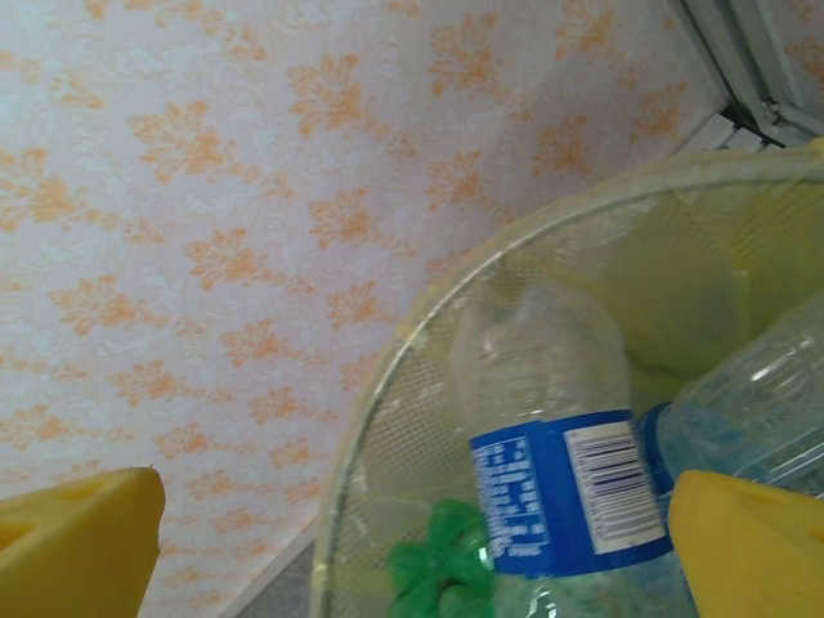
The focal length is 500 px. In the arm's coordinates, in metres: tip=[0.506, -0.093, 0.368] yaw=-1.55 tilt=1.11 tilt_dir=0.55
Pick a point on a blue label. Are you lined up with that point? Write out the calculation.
Blue label: pixel (564, 488)
Going straight down, the gripper lands at: (599, 506)
Offset right in the picture ≈ -0.007 m
Offset up in the picture ≈ 0.005 m
Picture right, in the arm's axes = (cos(yaw), sin(yaw)) = (cos(-1.55), sin(-1.55)) = (0.021, -1.000)
Picture up, in the arm's axes = (-sin(yaw), cos(yaw)) = (1.000, 0.021)
Move = offset right × picture right + offset up × picture up = -0.007 × (0.021, -1.000) + 0.005 × (1.000, 0.021) = (0.005, 0.007) m
Goal = tip + move = (0.506, -0.093) + (0.005, 0.007) = (0.511, -0.086) m
Length of the move = √(0.005² + 0.007²) = 0.009 m
Lined up (within 0.02 m)? 0.009 < 0.02, so yes
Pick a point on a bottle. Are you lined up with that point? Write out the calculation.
Bottle: pixel (580, 541)
Going straight down, the gripper lands at: (599, 506)
Offset right in the picture ≈ -0.005 m
Offset up in the picture ≈ -0.009 m
Picture right, in the arm's axes = (cos(yaw), sin(yaw)) = (cos(-1.55), sin(-1.55)) = (0.021, -1.000)
Picture up, in the arm's axes = (-sin(yaw), cos(yaw)) = (1.000, 0.021)
Move = offset right × picture right + offset up × picture up = -0.005 × (0.021, -1.000) + (-0.009) × (1.000, 0.021) = (-0.009, 0.005) m
Goal = tip + move = (0.506, -0.093) + (-0.009, 0.005) = (0.497, -0.088) m
Length of the move = √((-0.009)² + 0.005²) = 0.010 m
Lined up (within 0.02 m)? 0.010 < 0.02, so yes
